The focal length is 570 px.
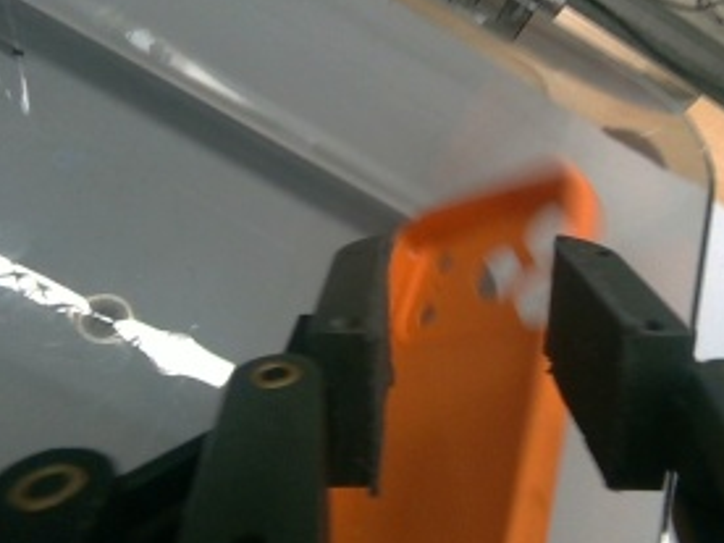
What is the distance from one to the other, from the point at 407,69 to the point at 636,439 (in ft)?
0.66

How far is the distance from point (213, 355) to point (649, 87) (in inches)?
5.65

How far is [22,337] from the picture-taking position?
16.5cm

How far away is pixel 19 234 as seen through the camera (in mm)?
174

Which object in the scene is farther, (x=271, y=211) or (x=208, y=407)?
(x=271, y=211)

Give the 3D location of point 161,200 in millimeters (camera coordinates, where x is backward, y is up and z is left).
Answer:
(-190, 23, 64)

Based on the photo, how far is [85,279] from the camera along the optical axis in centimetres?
17.5

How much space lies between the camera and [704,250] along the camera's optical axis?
0.368 ft

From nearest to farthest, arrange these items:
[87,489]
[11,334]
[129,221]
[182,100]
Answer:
1. [87,489]
2. [11,334]
3. [129,221]
4. [182,100]

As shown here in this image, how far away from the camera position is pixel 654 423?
0.07 meters

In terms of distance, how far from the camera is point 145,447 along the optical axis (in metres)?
0.16

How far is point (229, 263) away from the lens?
0.617ft

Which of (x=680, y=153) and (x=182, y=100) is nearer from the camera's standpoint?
(x=680, y=153)

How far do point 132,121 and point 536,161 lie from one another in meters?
0.16

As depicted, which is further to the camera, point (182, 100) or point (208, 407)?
point (182, 100)

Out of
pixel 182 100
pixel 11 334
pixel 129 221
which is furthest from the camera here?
pixel 182 100

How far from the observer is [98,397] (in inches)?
6.46

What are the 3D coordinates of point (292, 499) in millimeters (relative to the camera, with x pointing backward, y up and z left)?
(-53, -21, 6)

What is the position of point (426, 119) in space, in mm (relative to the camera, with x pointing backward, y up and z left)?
(-233, 63, -27)

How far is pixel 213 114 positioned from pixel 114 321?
0.08 m

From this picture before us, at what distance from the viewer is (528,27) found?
0.440ft

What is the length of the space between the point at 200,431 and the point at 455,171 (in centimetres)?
13.3

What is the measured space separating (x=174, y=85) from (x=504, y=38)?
12.3cm
